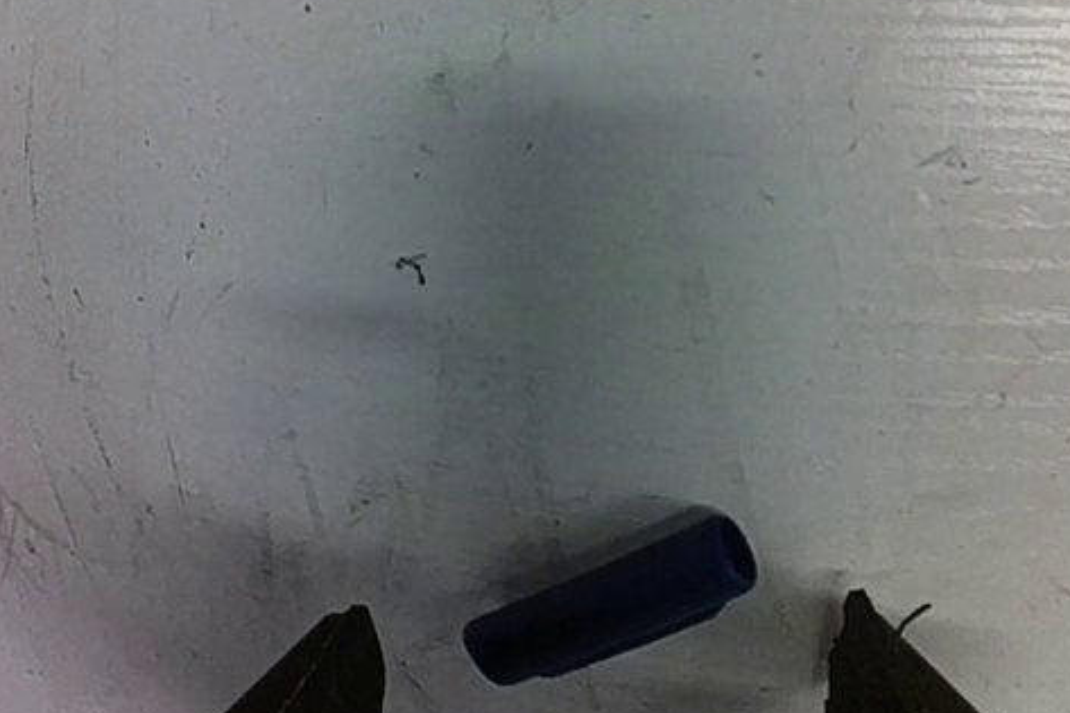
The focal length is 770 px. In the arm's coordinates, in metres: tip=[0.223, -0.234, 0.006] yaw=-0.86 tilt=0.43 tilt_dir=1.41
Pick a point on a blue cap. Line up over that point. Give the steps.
Blue cap: at (611, 596)
Spot straight below the gripper: (616, 641)
Offset right in the image ≈ -0.001 m
Offset up in the image ≈ 0.007 m
Image right, in the arm's axes = (cos(yaw), sin(yaw)) = (cos(-0.86), sin(-0.86)) = (0.652, -0.758)
Image up, in the arm's axes = (-sin(yaw), cos(yaw)) = (0.758, 0.652)
Move = offset right · image right + offset up · image up = -0.001 · (0.652, -0.758) + 0.007 · (0.758, 0.652) = (0.005, 0.005) m
Goal = tip + move = (0.223, -0.234) + (0.005, 0.005) = (0.228, -0.229) m
Distance to move = √(0.005² + 0.005²) = 0.007 m
Lined up already (within 0.02 m)? 0.007 < 0.02, so yes
